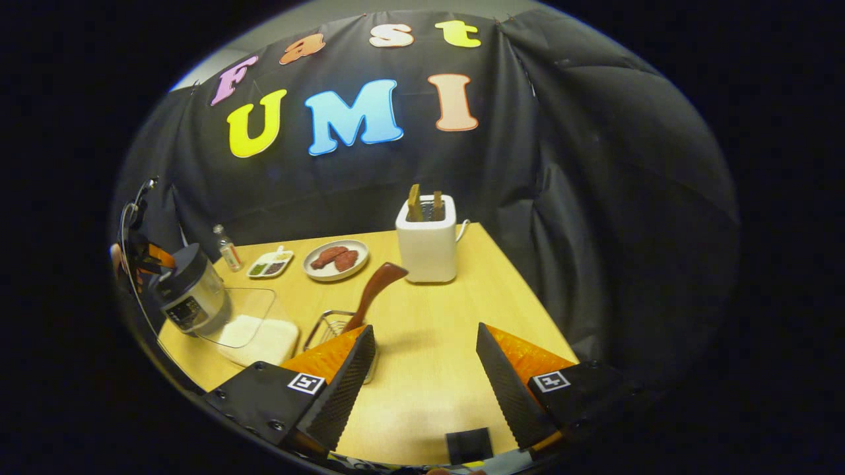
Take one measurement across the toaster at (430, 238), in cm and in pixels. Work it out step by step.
Physical span ≈ 11.5 cm
Opposite edges: (398, 239), (455, 238)
Span in the image = √((455 - 398)² + (239 - 238)²) = 57 px
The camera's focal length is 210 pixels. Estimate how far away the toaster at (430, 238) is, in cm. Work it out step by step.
Depth = focal length · physical span / span in the image = 210 · 11.5 / 57 = 42.4 cm
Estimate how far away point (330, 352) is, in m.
0.095
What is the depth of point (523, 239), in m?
0.834
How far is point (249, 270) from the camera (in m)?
0.538
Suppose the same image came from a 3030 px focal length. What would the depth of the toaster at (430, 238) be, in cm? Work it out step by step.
Depth = focal length · physical span / span in the image = 3030 · 11.5 / 57 = 611.3 cm
